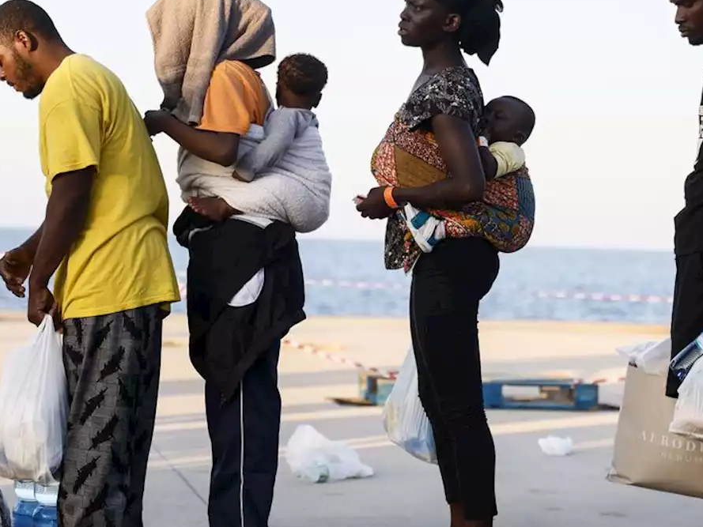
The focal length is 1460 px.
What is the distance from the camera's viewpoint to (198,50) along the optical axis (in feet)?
15.3

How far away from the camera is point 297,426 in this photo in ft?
28.3

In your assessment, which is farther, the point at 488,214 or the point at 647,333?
the point at 647,333

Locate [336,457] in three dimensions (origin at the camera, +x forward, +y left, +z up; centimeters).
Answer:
(697, 7, -93)

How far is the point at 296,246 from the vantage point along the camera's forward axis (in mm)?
4936

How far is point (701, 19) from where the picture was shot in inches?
181

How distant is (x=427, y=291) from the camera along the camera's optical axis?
4.63 metres

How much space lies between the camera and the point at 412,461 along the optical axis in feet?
24.3

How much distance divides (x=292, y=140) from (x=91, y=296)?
893 millimetres

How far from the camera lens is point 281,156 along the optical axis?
476cm

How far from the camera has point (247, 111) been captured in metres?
4.65

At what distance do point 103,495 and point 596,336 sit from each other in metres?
13.3

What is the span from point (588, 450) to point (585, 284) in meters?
53.6

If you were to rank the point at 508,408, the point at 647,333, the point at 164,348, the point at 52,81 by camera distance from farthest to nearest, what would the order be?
the point at 647,333, the point at 164,348, the point at 508,408, the point at 52,81

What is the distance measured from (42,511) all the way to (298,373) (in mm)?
6876

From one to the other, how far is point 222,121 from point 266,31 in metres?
0.40

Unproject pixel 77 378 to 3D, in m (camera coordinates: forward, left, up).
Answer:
(4.37, 0.82, -0.34)

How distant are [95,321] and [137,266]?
209mm

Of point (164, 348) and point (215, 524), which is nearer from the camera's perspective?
point (215, 524)

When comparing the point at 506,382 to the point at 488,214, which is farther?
the point at 506,382

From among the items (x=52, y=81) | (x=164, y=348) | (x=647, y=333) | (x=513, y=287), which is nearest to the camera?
(x=52, y=81)

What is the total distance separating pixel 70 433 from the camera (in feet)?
14.3

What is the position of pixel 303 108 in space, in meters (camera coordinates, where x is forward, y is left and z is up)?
(4.96, 0.16, 0.53)
